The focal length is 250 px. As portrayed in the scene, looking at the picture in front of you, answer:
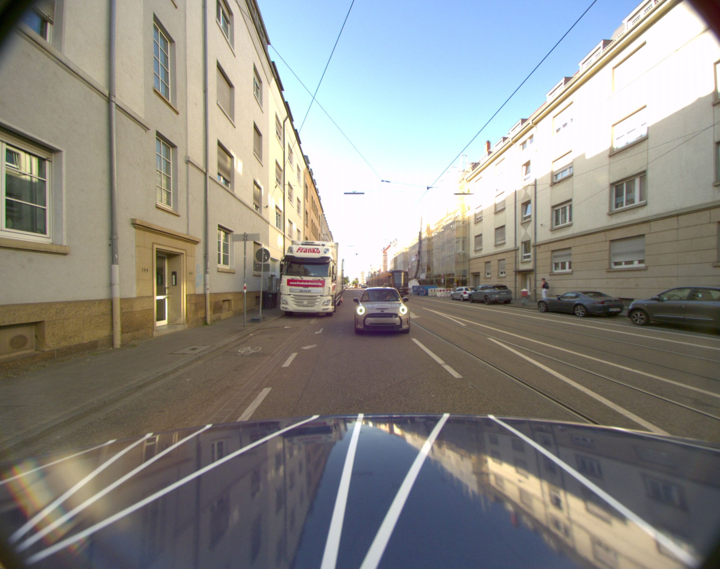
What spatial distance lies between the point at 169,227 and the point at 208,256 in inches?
79.9

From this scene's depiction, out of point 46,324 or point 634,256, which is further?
point 634,256

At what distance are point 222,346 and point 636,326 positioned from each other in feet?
47.5

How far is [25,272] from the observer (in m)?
4.10

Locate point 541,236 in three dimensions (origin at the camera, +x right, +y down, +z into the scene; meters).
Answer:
(13.93, -3.95, 19.53)

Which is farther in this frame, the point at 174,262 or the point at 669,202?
the point at 669,202

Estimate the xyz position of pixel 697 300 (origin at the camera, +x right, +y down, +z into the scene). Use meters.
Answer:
(10.79, 0.42, 8.13)

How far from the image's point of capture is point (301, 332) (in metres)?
9.06

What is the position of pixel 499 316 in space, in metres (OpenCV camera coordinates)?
(6.92, 1.47, 12.72)

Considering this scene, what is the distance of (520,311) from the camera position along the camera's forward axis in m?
16.0

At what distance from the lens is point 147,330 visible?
6.51 m

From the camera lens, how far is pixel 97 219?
17.3 feet

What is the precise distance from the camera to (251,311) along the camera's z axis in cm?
1337

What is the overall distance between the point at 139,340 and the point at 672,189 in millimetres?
21302

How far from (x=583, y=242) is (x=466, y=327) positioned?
12664 millimetres

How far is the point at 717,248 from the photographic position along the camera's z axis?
1020 centimetres

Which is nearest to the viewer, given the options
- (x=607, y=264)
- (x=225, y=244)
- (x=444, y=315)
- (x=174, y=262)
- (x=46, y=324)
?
(x=46, y=324)

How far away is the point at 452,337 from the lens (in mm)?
7771

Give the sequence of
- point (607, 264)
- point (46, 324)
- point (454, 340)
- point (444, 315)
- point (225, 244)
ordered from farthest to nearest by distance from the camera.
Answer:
point (607, 264) > point (444, 315) > point (225, 244) > point (454, 340) > point (46, 324)

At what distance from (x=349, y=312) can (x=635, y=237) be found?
15.6 metres

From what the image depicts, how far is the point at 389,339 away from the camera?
7554mm

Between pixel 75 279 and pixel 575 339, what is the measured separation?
40.4ft

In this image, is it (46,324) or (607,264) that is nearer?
(46,324)
